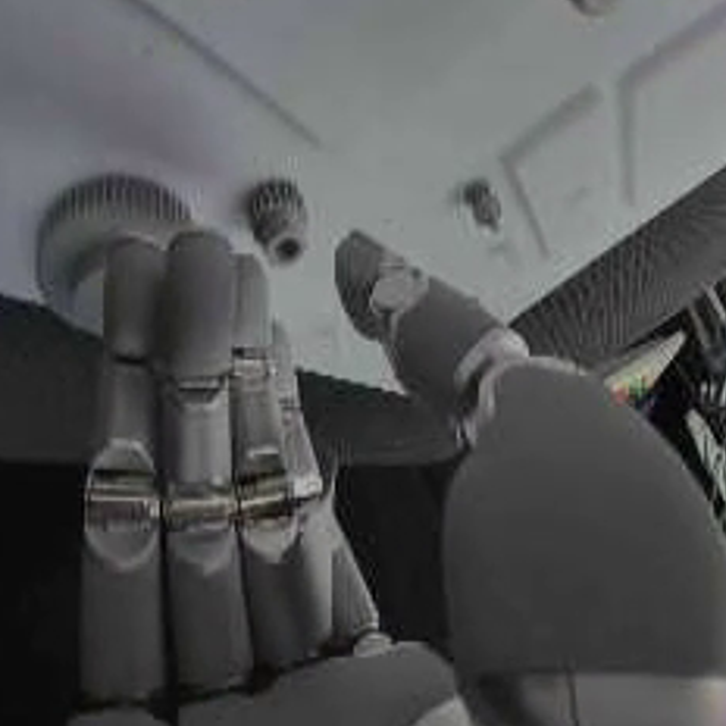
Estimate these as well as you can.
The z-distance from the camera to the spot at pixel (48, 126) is 9.7cm.
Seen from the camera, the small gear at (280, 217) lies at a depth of 14.6cm.
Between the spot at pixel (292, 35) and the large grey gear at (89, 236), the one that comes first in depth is the spot at pixel (292, 35).
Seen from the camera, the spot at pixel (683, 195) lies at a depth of 26.6cm.
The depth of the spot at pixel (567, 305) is 36.9cm.
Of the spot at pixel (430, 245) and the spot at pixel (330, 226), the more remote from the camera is the spot at pixel (430, 245).
